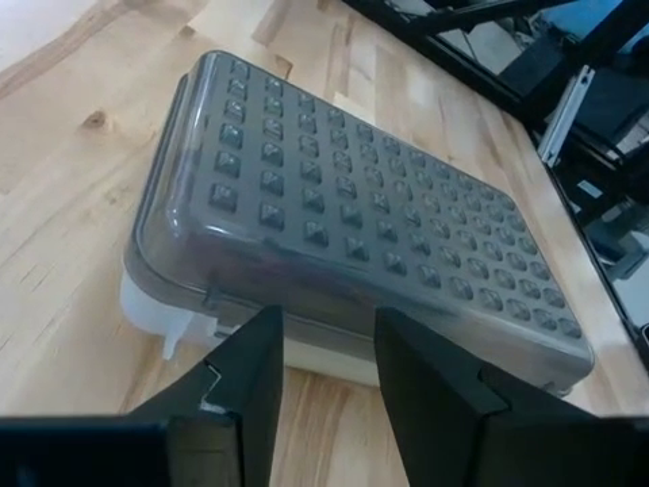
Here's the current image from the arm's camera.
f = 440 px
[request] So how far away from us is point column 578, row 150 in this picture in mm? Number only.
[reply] 718
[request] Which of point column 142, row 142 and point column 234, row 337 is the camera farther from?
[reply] point column 142, row 142
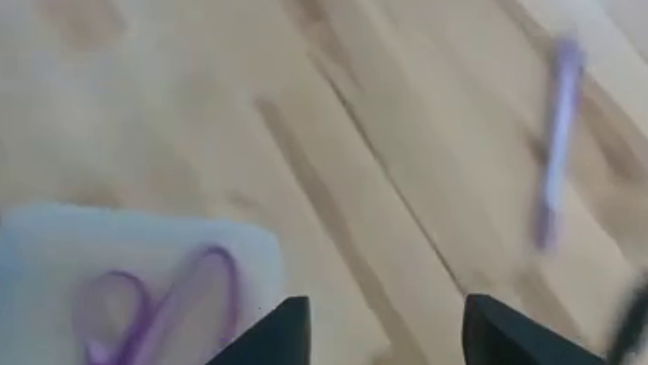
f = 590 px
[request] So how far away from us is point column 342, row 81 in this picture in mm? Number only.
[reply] 352
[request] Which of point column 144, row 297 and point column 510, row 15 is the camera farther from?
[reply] point column 510, row 15
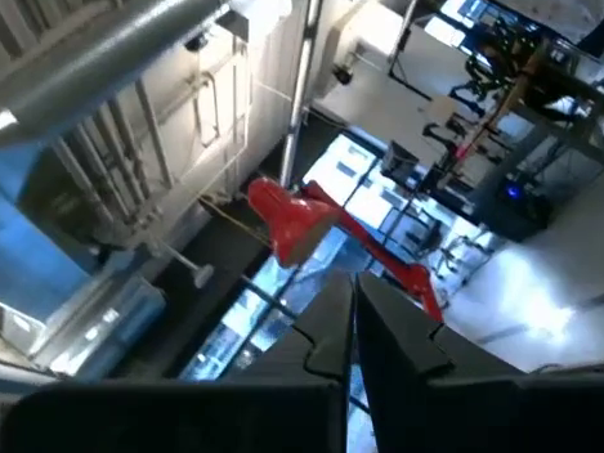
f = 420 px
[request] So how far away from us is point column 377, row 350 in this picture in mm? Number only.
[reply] 83
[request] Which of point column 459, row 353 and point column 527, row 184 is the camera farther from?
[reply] point column 527, row 184
